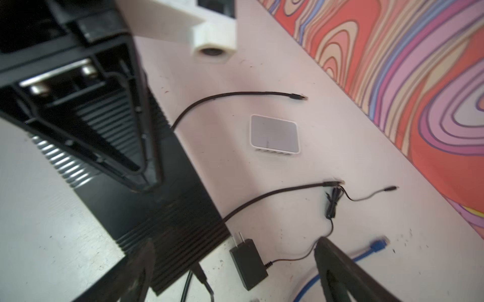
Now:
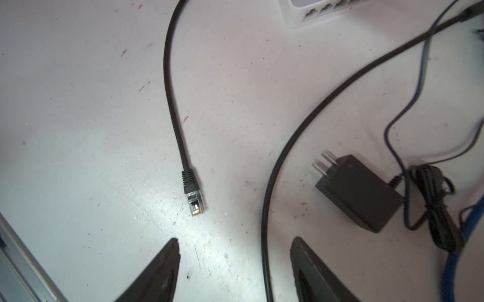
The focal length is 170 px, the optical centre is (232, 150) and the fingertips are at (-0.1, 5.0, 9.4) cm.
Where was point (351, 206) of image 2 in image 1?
[242, 270]
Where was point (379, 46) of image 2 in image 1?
[286, 181]
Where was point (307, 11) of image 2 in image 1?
[257, 149]
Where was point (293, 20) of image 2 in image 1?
[250, 148]
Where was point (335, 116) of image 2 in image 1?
[254, 211]
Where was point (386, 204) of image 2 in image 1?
[258, 275]
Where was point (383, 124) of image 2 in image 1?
[276, 226]
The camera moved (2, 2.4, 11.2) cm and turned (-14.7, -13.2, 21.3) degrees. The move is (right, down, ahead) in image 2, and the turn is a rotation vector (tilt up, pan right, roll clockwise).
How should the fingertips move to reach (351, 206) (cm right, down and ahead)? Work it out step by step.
Match in image 1: (242, 270)
Lens distortion: small, but non-square pixels can throw off triangulation
Depth by eye ≈ 13.2 cm
Right of the camera ≈ 9.3 cm
Down from the camera ≈ 4.1 cm
Offset = (right, down, depth) − fingertips = (9.3, 4.1, 13.2) − (-0.1, 5.0, 9.4) = (9.4, -0.9, 3.8) cm
Between the fingers? no
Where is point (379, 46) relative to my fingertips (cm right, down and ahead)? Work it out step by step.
Match in image 1: (286, 181)
Lens distortion: small, but non-square pixels can throw off triangulation
Depth by eye ≈ 17.5 cm
Right of the camera ≈ 15.2 cm
Down from the camera ≈ -10.1 cm
Offset = (right, down, depth) − fingertips = (15.2, -10.1, 17.5) − (-0.1, 5.0, 9.4) = (15.3, -15.1, 8.1) cm
Between the fingers? no
